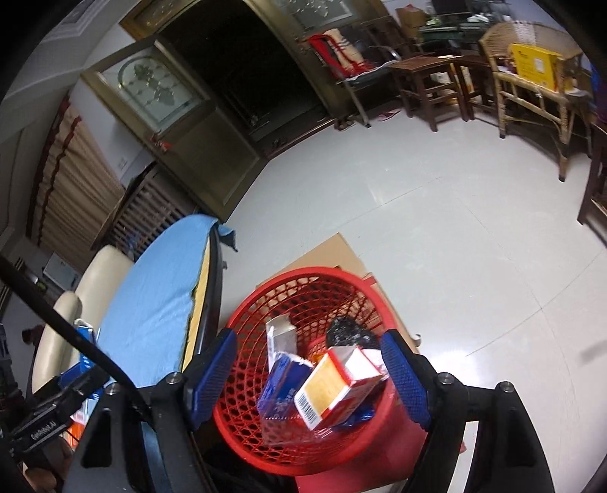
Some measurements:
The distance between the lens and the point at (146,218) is 189.7 cm.
